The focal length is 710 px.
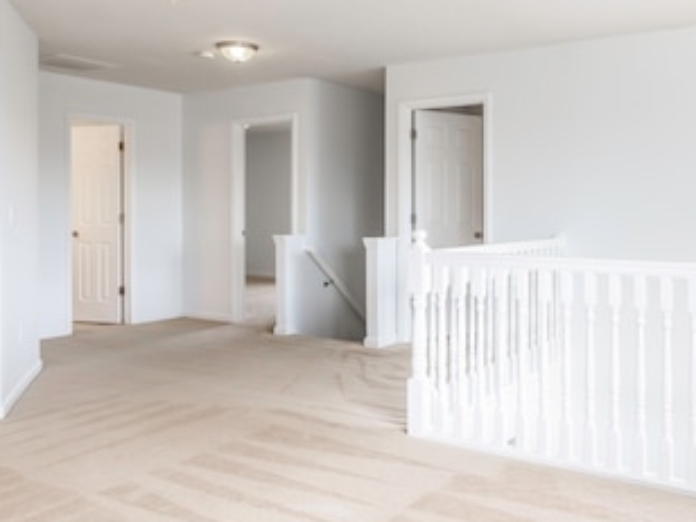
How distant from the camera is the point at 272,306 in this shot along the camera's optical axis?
8.56 metres

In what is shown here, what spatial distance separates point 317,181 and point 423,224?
3.89ft

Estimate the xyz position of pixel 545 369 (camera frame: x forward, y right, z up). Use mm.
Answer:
(3180, 914, -496)

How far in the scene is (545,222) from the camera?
5079mm

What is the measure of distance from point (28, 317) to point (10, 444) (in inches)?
61.5

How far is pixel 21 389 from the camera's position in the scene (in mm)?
4619

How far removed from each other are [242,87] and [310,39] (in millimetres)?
2065

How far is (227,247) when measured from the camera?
721 centimetres

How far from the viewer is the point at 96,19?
15.0 feet

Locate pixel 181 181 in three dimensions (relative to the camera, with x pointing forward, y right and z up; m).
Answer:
(7.49, -1.66, 0.81)

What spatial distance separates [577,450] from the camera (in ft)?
10.7

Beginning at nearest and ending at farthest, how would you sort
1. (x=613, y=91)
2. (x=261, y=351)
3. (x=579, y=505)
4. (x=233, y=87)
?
(x=579, y=505) → (x=613, y=91) → (x=261, y=351) → (x=233, y=87)

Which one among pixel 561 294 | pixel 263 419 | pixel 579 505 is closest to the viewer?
pixel 579 505

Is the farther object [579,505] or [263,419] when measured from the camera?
[263,419]

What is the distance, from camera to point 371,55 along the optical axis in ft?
18.0

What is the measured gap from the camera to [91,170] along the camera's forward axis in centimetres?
734

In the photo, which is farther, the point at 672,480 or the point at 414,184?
the point at 414,184

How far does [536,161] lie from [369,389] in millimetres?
2098

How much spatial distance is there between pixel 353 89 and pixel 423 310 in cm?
398

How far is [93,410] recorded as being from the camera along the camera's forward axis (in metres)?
4.13

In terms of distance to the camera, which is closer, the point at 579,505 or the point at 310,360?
the point at 579,505

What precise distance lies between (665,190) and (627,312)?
975mm

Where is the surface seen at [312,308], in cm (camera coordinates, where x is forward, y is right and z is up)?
(678, -30, -44)
